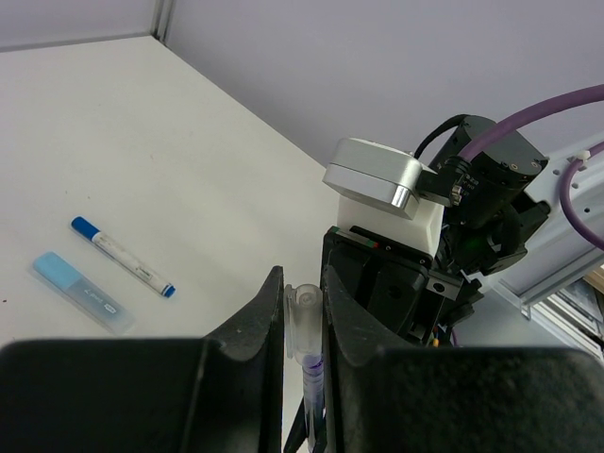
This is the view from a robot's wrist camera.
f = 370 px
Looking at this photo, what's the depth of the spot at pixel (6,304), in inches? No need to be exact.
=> It's about 14 in away.
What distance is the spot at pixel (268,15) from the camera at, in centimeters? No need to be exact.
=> Its depth is about 74 cm.
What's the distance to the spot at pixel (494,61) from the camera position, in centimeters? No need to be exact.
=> That's 62 cm.
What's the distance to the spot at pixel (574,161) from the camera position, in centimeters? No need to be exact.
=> Around 32 cm.
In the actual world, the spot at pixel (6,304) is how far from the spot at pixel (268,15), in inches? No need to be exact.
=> I get 26 in.
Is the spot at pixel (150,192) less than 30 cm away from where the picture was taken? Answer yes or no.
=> No.
